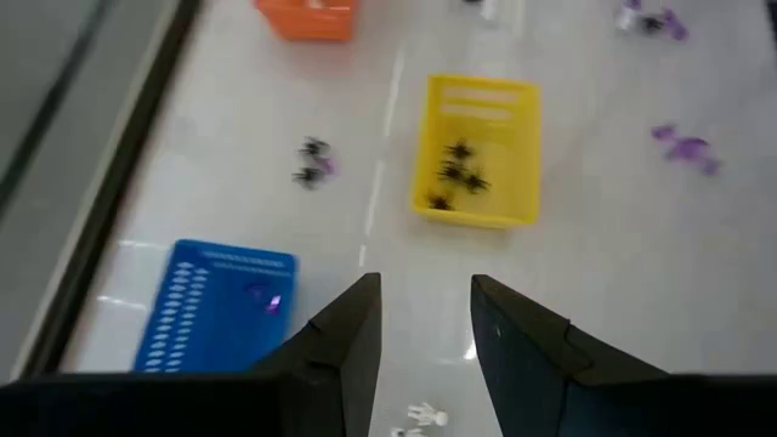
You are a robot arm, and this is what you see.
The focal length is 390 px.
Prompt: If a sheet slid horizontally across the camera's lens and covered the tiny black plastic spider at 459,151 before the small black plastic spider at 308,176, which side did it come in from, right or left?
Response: right

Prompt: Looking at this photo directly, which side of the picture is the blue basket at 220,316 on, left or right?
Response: left

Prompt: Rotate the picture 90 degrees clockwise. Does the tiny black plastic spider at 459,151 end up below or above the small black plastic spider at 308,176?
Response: below

